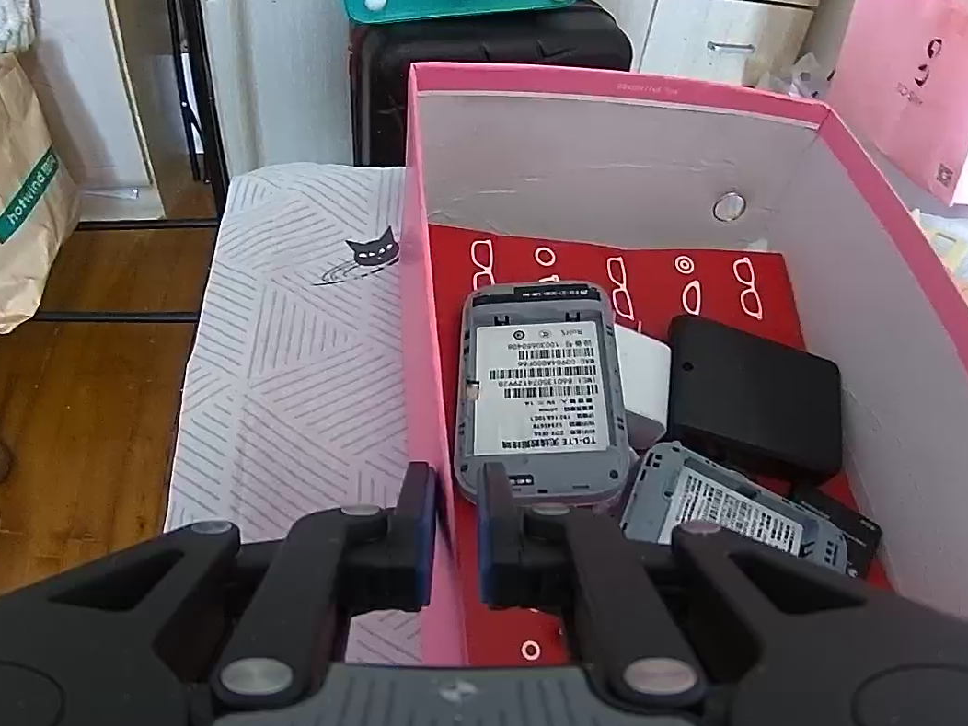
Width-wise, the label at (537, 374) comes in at 0.046 metres.
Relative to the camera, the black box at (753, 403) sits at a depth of 0.270 metres.
